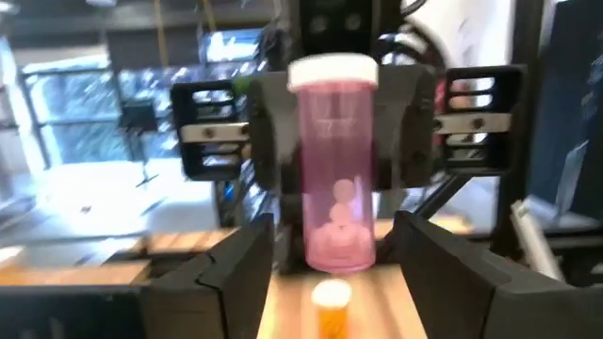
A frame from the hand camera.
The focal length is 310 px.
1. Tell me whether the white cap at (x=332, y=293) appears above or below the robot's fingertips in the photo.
below
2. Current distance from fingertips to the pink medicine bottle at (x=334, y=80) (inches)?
around 2.0 in
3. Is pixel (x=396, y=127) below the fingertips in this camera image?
no
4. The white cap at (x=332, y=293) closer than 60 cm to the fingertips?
yes
